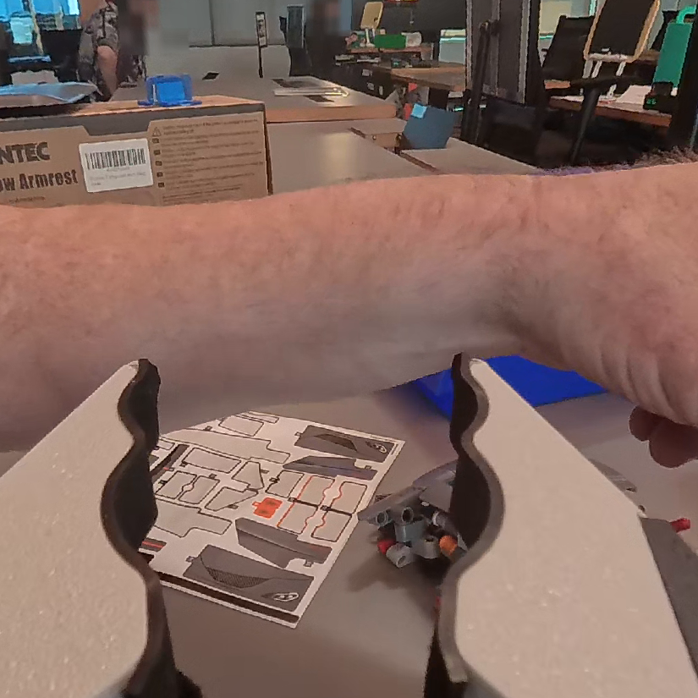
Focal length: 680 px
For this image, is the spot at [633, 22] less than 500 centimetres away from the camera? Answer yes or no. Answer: Yes.
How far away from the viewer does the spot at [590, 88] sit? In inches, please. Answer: Approx. 101 inches.
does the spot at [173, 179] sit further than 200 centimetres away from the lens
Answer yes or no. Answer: No.
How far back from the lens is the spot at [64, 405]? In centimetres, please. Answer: Approx. 23 centimetres.
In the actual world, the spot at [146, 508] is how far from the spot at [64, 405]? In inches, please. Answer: Approx. 6 inches.
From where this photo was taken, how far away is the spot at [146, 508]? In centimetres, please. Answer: Approx. 10 centimetres.
